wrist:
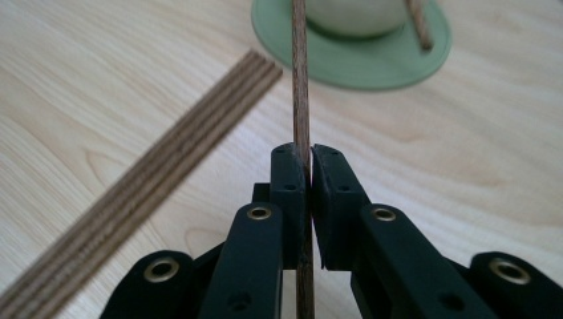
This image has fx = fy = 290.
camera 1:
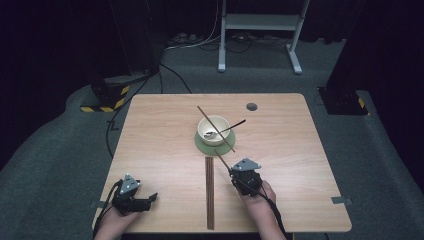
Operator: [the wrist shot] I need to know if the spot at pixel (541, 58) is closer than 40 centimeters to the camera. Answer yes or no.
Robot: yes
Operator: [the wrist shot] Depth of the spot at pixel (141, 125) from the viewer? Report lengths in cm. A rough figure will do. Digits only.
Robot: 17
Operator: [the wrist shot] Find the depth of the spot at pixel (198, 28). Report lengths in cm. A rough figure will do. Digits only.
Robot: 22
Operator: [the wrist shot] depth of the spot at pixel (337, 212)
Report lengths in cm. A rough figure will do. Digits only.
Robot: 8
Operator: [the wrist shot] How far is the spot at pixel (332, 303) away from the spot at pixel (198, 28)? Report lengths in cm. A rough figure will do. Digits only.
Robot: 21
